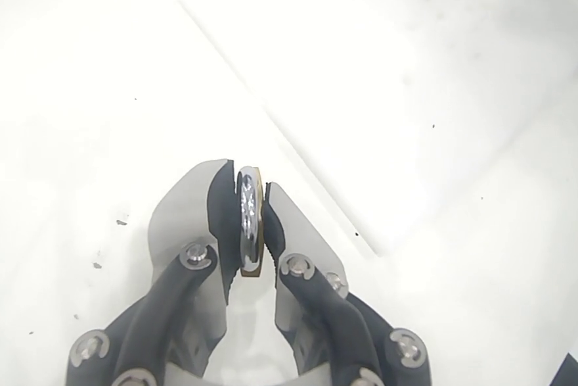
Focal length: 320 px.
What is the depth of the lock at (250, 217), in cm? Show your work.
True size ≈ 4.0 cm
Edge pixels: (250, 166), (250, 277)
Size in the image = 277 − 166 = 111 px
Distance = focal length × true size / size in the image = 320 × 4.0 / 111 = 11.5 cm
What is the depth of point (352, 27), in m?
0.208
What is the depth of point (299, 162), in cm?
18.5
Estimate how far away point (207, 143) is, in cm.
17.7
